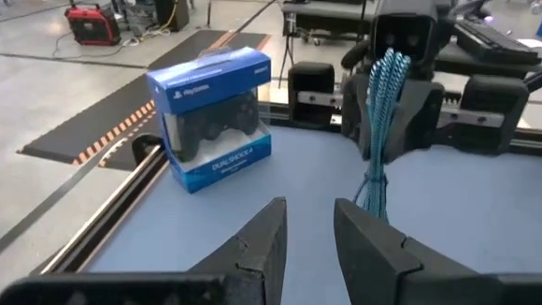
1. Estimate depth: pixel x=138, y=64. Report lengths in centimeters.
386.2 cm
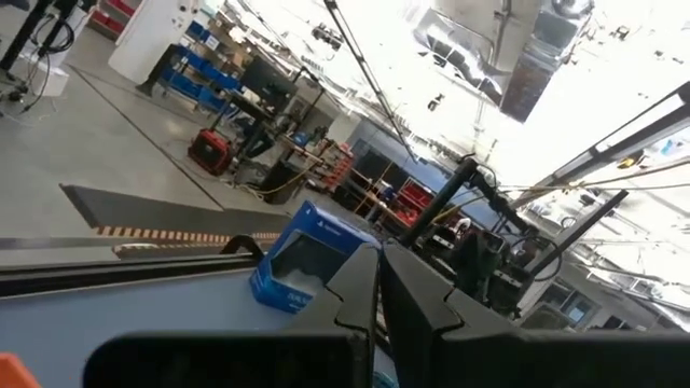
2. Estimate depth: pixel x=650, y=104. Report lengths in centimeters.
307.7 cm
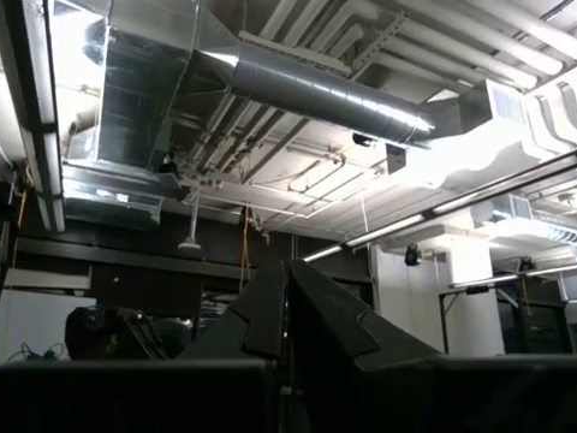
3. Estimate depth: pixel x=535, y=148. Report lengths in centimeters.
275.1 cm
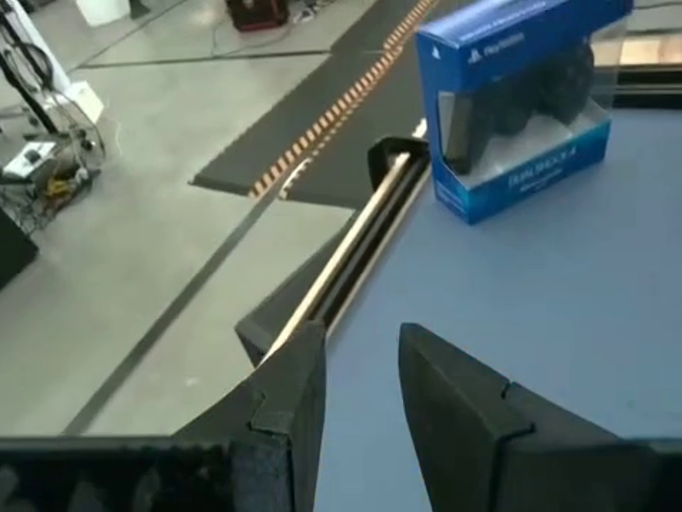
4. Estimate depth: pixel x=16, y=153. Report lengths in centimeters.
341.9 cm
